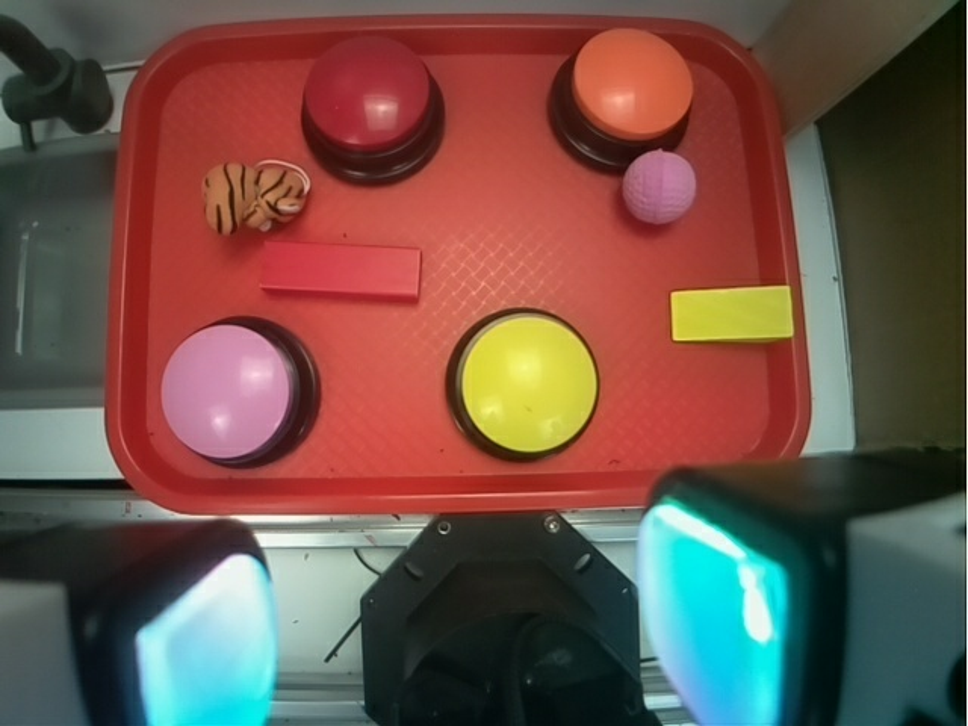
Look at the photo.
What's the camera depth reading for the orange button at column 629, row 89? Measure in centimeters.
27.9
How wide does the hand have to open to take the ball? Measure in centimeters.
4.2
